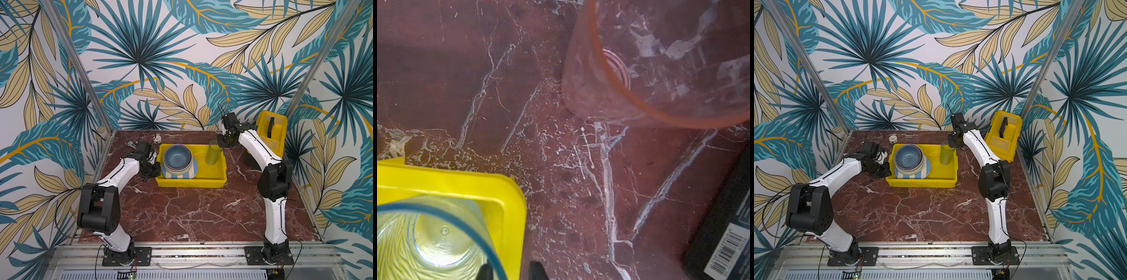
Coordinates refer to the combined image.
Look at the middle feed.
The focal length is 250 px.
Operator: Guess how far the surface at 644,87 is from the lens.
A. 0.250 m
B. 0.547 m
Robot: A
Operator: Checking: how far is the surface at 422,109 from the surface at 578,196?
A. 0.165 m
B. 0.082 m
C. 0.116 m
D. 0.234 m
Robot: A
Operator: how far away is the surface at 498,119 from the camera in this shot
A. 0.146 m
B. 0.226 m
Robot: B
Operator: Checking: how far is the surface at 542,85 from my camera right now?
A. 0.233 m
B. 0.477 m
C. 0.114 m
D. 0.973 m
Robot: A
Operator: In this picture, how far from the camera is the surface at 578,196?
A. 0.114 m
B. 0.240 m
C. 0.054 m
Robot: B
